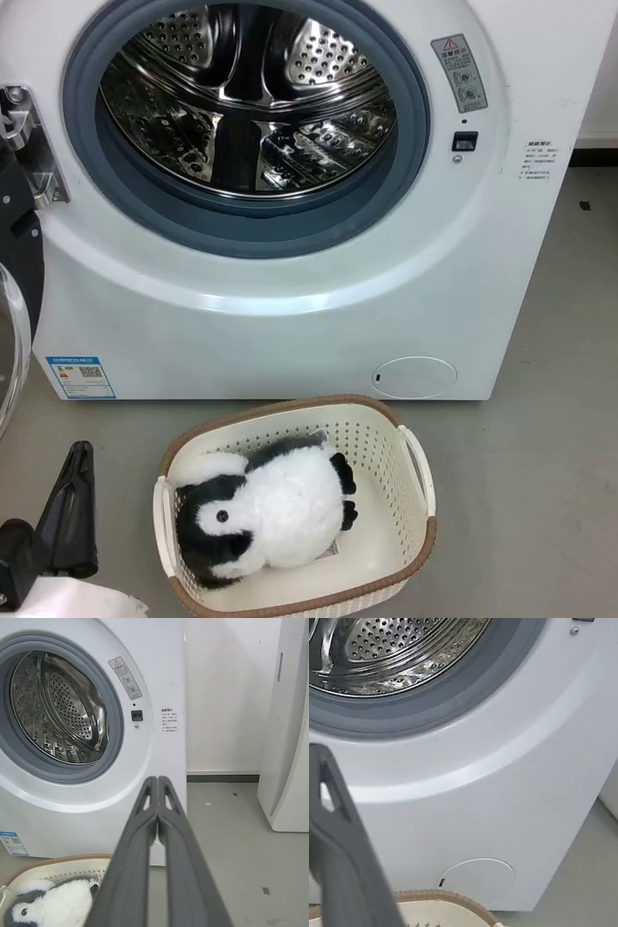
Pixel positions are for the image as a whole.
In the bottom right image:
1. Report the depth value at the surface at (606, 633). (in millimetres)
About 491 mm.
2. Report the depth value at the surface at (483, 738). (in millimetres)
About 532 mm.
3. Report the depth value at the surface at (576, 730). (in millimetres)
About 538 mm.
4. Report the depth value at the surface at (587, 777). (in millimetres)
About 587 mm.
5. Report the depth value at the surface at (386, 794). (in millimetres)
About 527 mm.
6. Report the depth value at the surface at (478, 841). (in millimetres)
About 607 mm.
